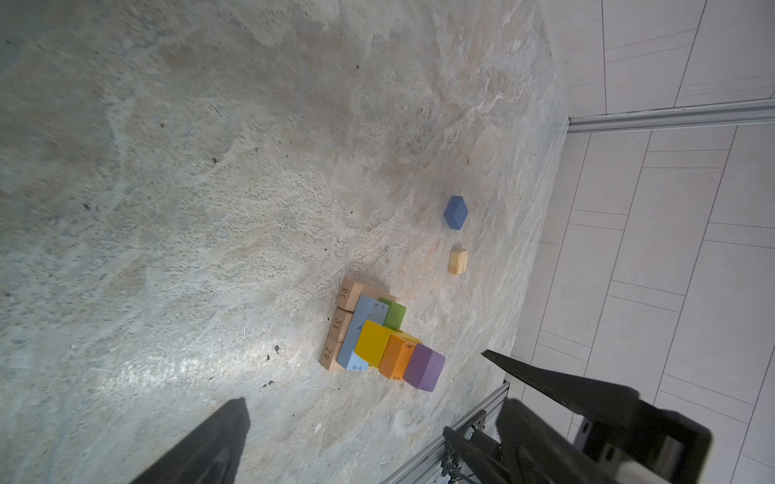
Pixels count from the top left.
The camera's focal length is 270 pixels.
The side of the image the plain tan block near (332, 347) must move toward to reach the dark-blue cube near (456, 212) is the right.
The answer for where the dark-blue cube near (456, 212) is vertically in the image relative to the short tan block near (343, 316) is up.
From the jaws, the short tan block near (343, 316) is off to the left as seen in the photo.
The dark-blue cube near (456, 212) is the target; the vertical direction the purple cube near (426, 364) needs to travel in the image is up.
